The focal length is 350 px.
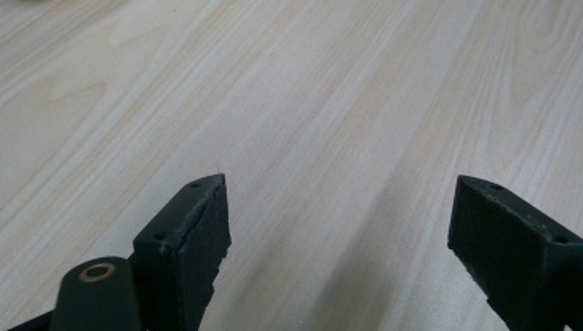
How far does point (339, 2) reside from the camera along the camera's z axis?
18.6 cm

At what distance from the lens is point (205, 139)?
0.15m

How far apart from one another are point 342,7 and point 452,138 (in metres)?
0.09

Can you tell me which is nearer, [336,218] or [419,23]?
[336,218]

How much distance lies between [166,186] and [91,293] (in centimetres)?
8.1

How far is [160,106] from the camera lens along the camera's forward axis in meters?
0.15

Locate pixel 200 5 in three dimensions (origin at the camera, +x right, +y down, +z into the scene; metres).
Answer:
(-0.046, -0.082, 0.182)

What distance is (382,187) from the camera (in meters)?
0.14

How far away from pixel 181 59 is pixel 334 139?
8.1 cm

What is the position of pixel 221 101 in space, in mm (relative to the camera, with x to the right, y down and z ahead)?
(-31, -28, 156)

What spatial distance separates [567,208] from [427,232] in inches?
2.49

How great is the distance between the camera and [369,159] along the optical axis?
145 millimetres

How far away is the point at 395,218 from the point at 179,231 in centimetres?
9.0

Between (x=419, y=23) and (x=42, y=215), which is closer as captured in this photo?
(x=42, y=215)

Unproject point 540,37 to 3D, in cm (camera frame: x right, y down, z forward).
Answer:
(13.3, -6.8, 17.9)

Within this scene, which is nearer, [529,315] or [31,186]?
[529,315]

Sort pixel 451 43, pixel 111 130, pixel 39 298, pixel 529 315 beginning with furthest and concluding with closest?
pixel 451 43
pixel 111 130
pixel 39 298
pixel 529 315

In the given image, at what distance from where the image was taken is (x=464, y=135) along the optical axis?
0.497 feet

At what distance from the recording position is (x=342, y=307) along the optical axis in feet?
0.39

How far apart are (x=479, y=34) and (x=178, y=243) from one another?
18.5 centimetres

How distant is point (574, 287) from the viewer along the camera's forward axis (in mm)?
63

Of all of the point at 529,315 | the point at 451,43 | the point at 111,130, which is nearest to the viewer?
the point at 529,315

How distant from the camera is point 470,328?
0.12 metres
